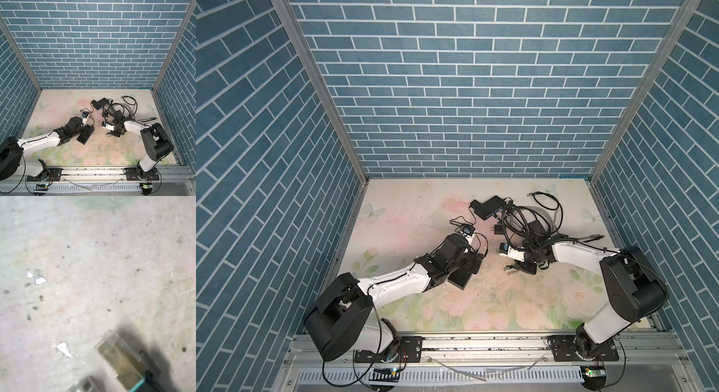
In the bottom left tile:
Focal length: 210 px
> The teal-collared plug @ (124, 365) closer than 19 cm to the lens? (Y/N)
Y.
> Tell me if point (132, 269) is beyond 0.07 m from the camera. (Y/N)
Y.
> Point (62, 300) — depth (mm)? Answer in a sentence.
The distance between the lens and point (62, 300) is 106 mm.
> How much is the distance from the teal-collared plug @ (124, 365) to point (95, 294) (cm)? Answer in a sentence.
Going straight from the teal-collared plug @ (124, 365) to point (95, 294) covers 3.2 cm.
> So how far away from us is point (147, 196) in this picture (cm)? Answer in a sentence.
The distance between the lens and point (147, 196) is 9.4 cm.
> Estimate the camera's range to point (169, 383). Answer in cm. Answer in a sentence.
Looking through the camera, point (169, 383) is about 9.1 cm away.
